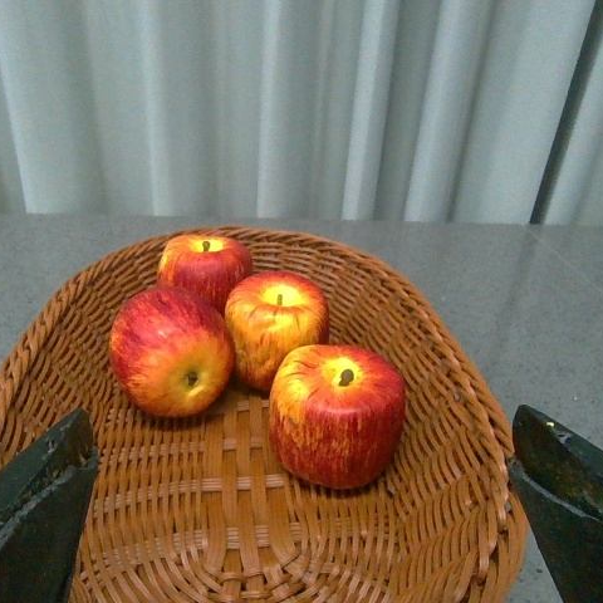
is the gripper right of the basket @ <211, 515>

Yes

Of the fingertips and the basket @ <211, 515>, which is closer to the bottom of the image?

The basket @ <211, 515>

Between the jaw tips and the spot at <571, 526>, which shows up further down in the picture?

The spot at <571, 526>

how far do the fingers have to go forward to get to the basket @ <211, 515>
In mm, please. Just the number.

86

